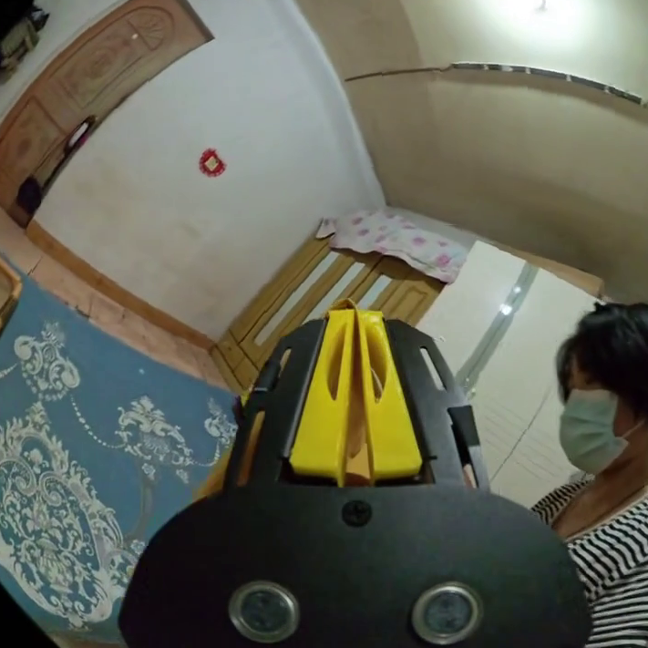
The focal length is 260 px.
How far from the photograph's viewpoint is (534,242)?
2181mm

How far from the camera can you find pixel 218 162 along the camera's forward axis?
222.5cm

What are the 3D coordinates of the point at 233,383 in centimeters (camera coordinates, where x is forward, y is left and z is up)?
(298.7, 110.0, -70.7)

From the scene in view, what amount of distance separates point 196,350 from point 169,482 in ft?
8.80

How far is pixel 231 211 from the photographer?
2608 millimetres

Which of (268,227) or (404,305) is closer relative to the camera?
(404,305)

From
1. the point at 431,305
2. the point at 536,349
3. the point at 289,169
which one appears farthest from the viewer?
the point at 289,169

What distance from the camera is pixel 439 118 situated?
6.176 ft

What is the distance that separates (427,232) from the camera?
2.50 m

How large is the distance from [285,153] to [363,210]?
1466 millimetres

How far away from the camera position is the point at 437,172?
2504mm

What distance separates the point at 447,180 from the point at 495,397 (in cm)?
241.8

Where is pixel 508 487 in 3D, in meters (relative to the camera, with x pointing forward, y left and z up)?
(1.318, -1.289, -1.202)

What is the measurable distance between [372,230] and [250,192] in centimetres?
147.0

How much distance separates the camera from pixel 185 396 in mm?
1151

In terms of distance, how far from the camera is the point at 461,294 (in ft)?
6.71

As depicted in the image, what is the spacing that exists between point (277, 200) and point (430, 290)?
202.7 cm

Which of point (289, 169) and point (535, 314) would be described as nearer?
point (535, 314)

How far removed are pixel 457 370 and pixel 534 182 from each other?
6.348 feet

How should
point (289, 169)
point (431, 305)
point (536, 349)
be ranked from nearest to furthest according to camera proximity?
1. point (536, 349)
2. point (431, 305)
3. point (289, 169)

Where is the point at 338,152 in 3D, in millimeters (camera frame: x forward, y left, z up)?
(2901, -133, 2214)

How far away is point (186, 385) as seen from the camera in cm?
123.0

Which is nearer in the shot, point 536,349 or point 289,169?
point 536,349
